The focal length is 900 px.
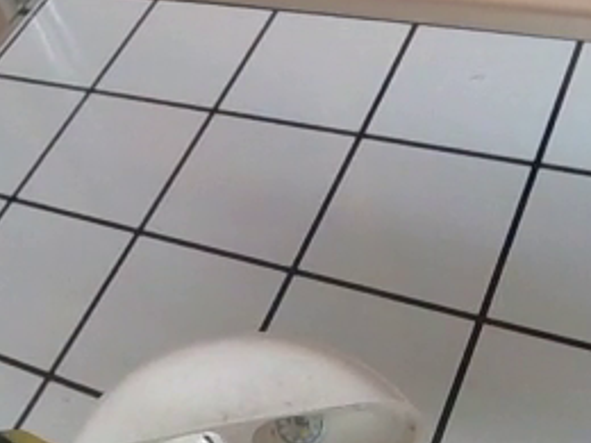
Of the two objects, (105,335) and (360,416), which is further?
(105,335)

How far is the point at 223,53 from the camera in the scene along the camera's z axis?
0.606 metres

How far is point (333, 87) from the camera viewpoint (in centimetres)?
56.2

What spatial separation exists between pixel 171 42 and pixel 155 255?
0.623 ft

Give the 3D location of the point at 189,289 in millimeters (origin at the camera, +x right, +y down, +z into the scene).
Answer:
(-58, 37, 486)

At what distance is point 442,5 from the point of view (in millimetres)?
600

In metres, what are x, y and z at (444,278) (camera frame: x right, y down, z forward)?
(0.073, 0.028, 0.461)

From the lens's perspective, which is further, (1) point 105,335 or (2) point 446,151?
(2) point 446,151

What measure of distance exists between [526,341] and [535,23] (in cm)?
22.6

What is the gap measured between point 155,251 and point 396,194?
0.138 m

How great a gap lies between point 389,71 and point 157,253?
0.183 meters

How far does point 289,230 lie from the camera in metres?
0.499

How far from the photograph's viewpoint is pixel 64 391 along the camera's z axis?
46.0cm

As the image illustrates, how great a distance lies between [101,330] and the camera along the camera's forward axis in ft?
1.578

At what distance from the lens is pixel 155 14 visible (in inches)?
25.61

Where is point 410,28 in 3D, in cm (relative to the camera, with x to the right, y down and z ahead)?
(7.2, -12.4, 58.3)

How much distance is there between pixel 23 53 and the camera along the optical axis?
0.655 m

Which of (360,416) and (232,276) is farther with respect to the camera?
(232,276)

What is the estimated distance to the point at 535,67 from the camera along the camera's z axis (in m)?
0.538

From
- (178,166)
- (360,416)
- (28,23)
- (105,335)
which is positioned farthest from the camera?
(28,23)

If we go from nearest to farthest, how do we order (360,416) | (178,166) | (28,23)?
(360,416) → (178,166) → (28,23)

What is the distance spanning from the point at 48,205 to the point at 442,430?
278mm

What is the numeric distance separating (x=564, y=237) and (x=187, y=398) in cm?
38.0
